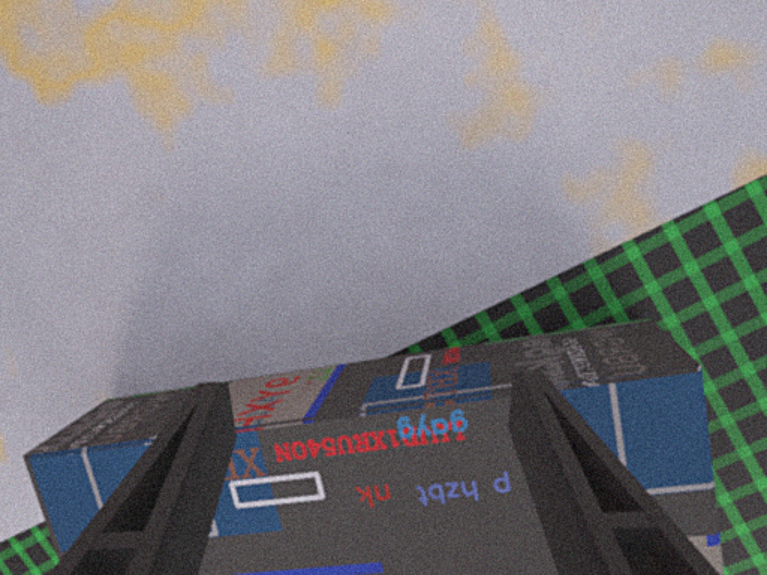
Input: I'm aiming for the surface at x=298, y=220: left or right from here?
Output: Left
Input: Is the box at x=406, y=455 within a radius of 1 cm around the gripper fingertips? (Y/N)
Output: N
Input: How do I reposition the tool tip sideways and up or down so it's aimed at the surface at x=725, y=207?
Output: 7.4 cm right, then 1.8 cm up
